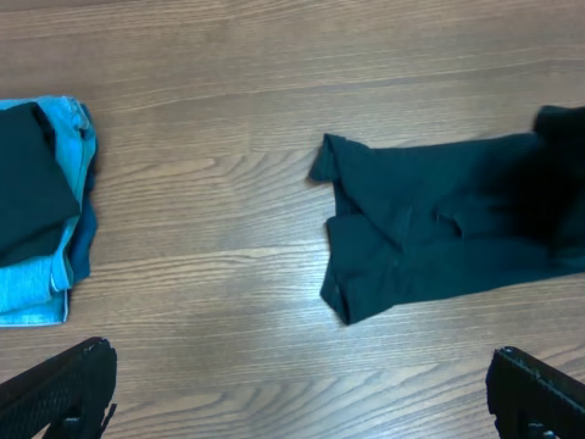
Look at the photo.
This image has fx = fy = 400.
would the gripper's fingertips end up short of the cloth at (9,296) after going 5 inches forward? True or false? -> True.
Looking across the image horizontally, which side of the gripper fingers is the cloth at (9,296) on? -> Left.
